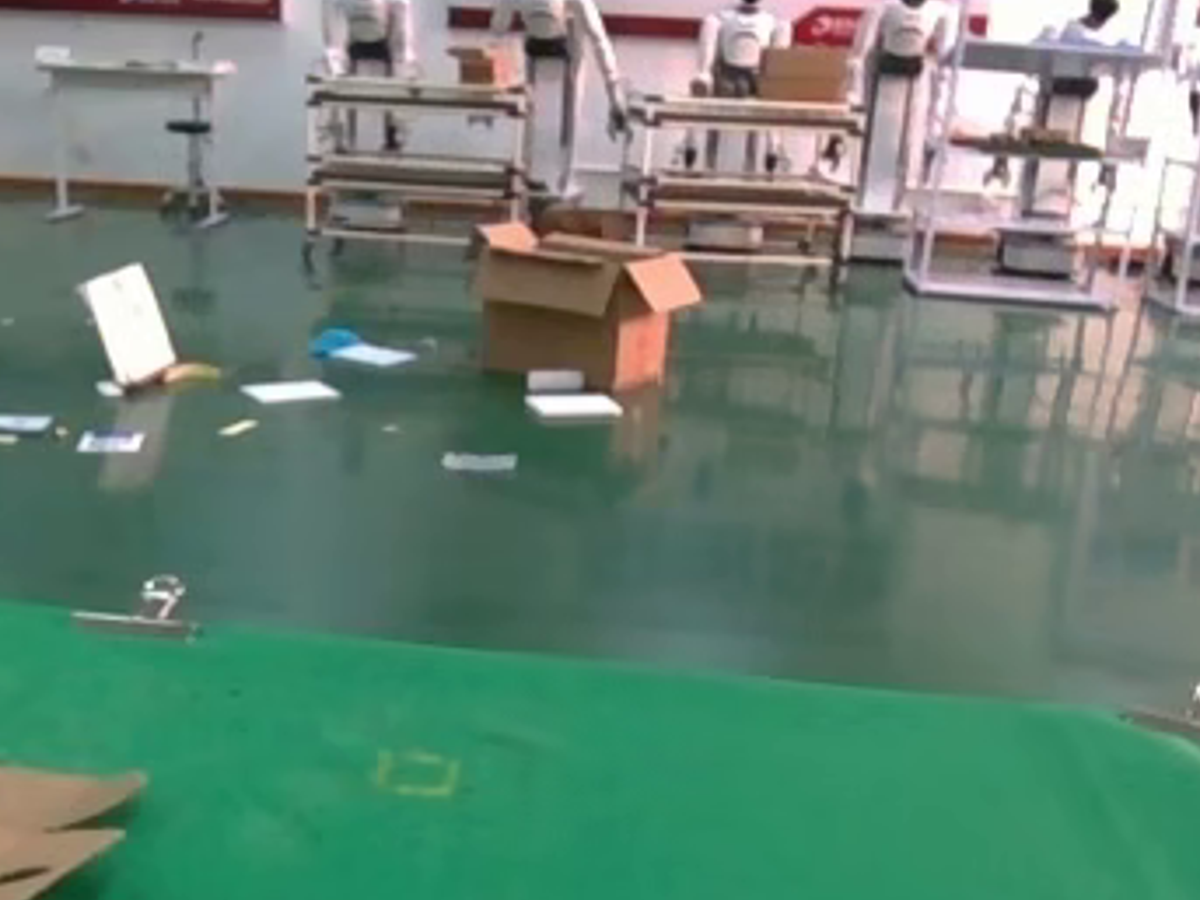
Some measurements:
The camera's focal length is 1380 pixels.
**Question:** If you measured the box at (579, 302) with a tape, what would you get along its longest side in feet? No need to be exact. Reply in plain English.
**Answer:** Around 2 feet, longest side.

